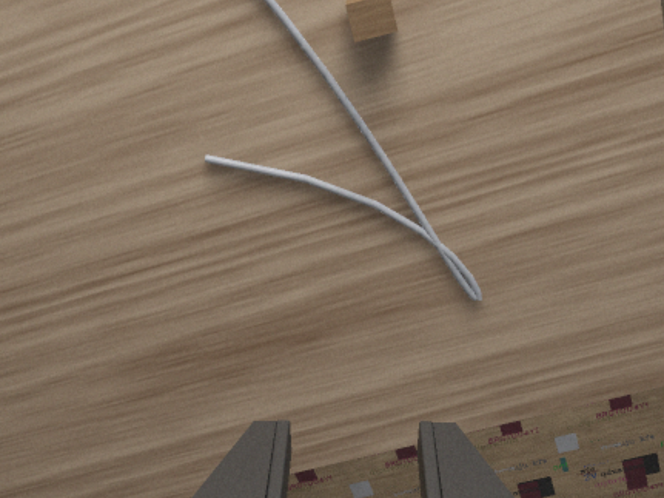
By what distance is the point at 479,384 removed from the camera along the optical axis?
49.1cm

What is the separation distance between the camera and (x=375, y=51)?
1.277ft

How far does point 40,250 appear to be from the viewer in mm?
459

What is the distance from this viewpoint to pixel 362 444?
521 millimetres

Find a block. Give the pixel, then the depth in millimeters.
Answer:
[372,16], 362 millimeters

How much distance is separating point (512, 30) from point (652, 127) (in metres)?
0.10

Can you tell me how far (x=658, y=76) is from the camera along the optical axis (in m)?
0.39

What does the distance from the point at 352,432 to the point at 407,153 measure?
0.22 m

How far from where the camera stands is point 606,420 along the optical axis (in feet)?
4.64

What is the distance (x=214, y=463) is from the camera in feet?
1.76

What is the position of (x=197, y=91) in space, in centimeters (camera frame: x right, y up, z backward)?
(-7.9, 9.3, -40.5)

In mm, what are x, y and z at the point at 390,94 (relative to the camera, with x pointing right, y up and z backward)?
(35, 91, -400)

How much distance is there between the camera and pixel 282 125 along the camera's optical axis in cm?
41.2
